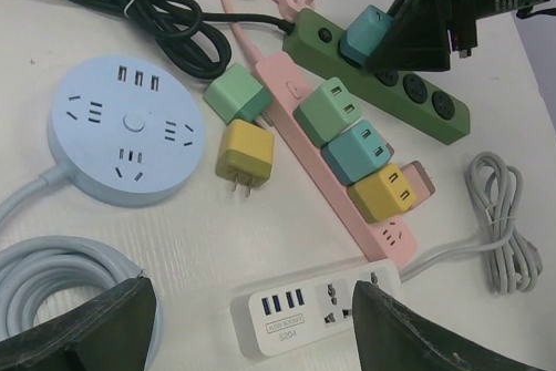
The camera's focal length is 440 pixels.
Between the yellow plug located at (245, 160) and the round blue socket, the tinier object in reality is the yellow plug.
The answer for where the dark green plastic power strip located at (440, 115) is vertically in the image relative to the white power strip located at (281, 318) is up.
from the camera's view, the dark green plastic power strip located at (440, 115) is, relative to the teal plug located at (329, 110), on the right.
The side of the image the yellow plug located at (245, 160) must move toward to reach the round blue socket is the left.
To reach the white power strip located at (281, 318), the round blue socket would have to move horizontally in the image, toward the right.
